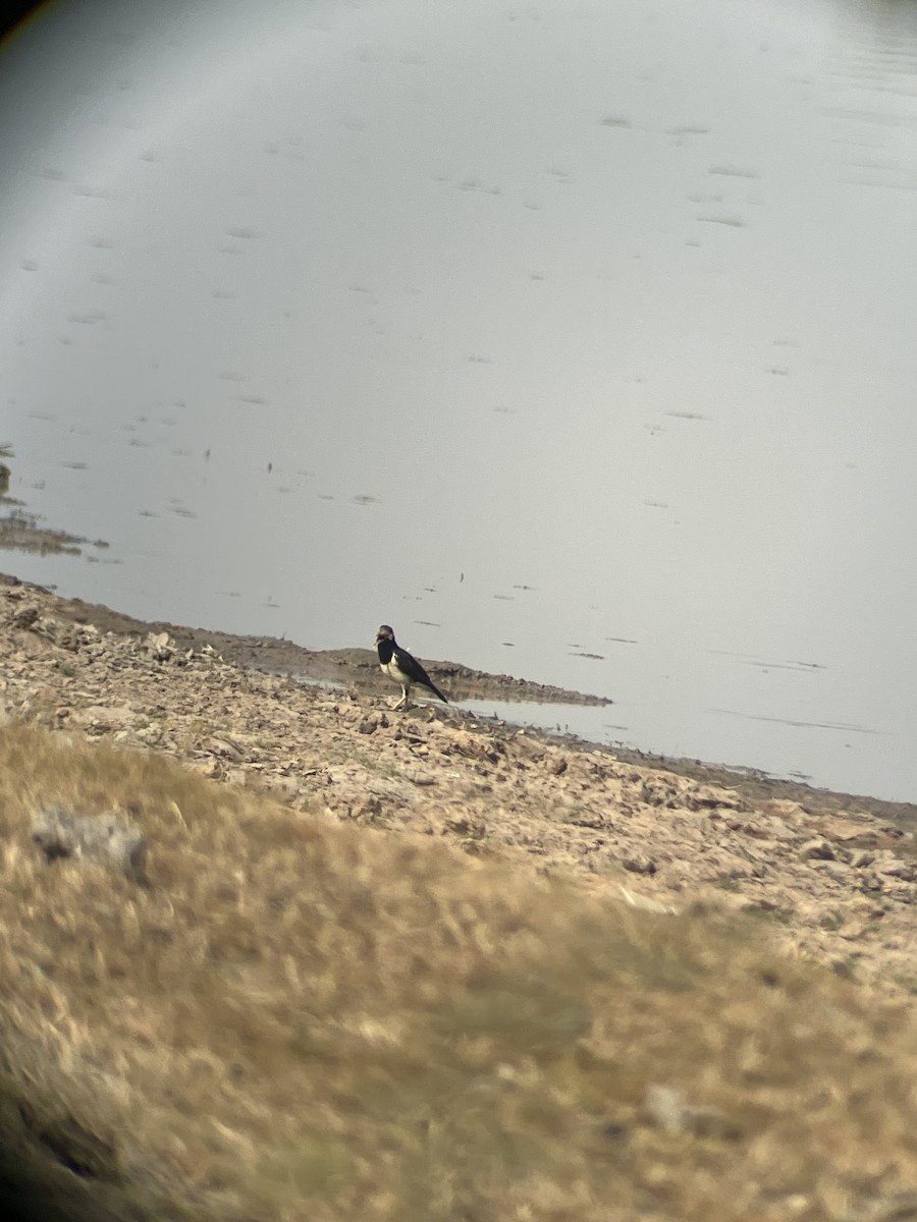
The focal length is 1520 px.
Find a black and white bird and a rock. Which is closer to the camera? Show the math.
Black and white bird: at (402, 666), depth ≈ 282.2 cm
Rock: at (90, 838), depth ≈ 244.1 cm
Compare the depths: 244.1 < 282.2
Answer: rock
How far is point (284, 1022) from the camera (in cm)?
218.3
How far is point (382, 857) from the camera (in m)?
2.44
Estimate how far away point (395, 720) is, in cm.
283.4
